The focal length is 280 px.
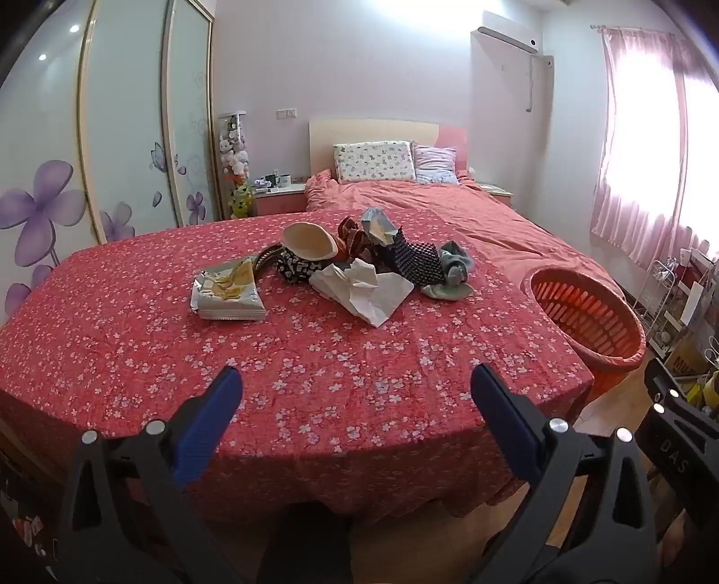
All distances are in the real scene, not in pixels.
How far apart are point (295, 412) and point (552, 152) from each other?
11.288ft

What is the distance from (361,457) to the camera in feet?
0.641

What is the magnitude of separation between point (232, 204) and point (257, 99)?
0.963 metres

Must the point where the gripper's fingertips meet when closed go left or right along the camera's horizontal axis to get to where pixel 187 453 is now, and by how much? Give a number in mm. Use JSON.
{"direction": "left", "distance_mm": 49}

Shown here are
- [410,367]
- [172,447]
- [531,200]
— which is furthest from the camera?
[531,200]

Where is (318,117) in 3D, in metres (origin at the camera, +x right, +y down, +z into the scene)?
(-0.348, -1.530, 2.022)

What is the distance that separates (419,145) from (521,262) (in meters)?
1.672

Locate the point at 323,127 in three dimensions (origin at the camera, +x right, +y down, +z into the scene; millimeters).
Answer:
(-299, -1416, 2025)

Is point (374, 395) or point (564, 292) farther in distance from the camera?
point (564, 292)

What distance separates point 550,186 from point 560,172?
0.759 ft

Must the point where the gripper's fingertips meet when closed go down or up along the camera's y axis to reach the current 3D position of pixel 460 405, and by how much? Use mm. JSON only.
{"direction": "down", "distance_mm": 64}

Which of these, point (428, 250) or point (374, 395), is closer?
point (374, 395)

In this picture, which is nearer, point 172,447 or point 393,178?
point 172,447

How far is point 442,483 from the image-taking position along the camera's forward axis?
0.890ft

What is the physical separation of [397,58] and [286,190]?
1.611m

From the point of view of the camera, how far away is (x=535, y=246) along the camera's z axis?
46.26 inches

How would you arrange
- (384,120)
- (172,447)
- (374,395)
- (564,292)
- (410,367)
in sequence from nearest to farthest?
(172,447), (374,395), (410,367), (564,292), (384,120)

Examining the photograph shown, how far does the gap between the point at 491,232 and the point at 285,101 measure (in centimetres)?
195.6

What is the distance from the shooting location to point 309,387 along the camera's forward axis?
23.8 centimetres

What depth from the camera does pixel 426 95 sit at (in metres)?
2.018

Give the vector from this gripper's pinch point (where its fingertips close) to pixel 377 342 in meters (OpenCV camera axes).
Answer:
(0.020, 0.016, 0.158)

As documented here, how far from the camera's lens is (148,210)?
3.716ft

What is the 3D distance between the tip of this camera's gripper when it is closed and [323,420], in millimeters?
109

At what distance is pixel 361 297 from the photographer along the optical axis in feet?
1.048

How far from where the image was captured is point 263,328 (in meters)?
0.303

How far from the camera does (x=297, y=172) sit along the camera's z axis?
2.262 m

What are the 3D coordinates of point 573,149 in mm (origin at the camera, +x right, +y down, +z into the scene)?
(2236, -1511, 1916)
